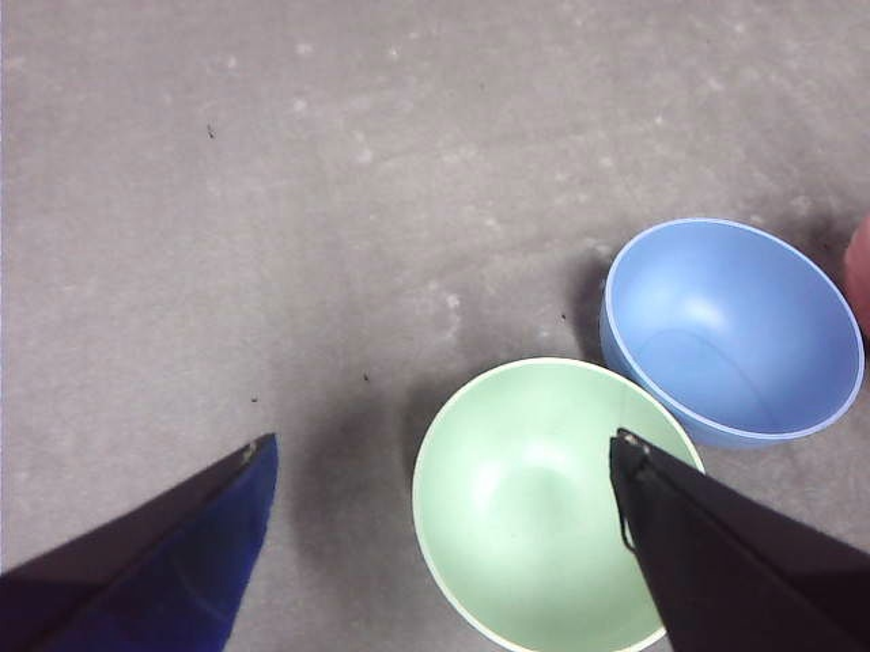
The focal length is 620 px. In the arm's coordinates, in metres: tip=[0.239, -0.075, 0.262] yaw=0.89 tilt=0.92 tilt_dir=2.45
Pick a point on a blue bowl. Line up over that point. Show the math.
Blue bowl: at (723, 319)
Spot straight below the gripper: (439, 591)
Gap right in the picture ≈ 0.193 m
Gap up in the picture ≈ 0.181 m
Picture right, in the arm's axes = (cos(yaw), sin(yaw)) = (cos(0.89), sin(0.89)) = (0.629, 0.777)
Picture up, in the arm's axes = (-sin(yaw), cos(yaw)) = (-0.777, 0.629)
Move = gap right × picture right + gap up × picture up = 0.193 × (0.629, 0.777) + 0.181 × (-0.777, 0.629) = (-0.019, 0.264) m
Goal = tip + move = (0.239, -0.075) + (-0.019, 0.264) = (0.220, 0.189) m
Distance to move = √((-0.019)² + 0.264²) = 0.265 m
Lined up already (within 0.02 m)? 0.265 ≥ 0.02, so no
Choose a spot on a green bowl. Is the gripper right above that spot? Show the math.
Green bowl: at (514, 505)
Spot straight below the gripper: (439, 591)
Gap right in the picture ≈ 0.044 m
Gap up in the picture ≈ 0.056 m
Picture right, in the arm's axes = (cos(yaw), sin(yaw)) = (cos(0.89), sin(0.89)) = (0.629, 0.777)
Picture up, in the arm's axes = (-sin(yaw), cos(yaw)) = (-0.777, 0.629)
Move = gap right × picture right + gap up × picture up = 0.044 × (0.629, 0.777) + 0.056 × (-0.777, 0.629) = (-0.016, 0.069) m
Goal = tip + move = (0.239, -0.075) + (-0.016, 0.069) = (0.223, -0.006) m
Distance to move = √((-0.016)² + 0.069²) = 0.071 m
Lined up (within 0.02 m)? 0.071 ≥ 0.02, so no
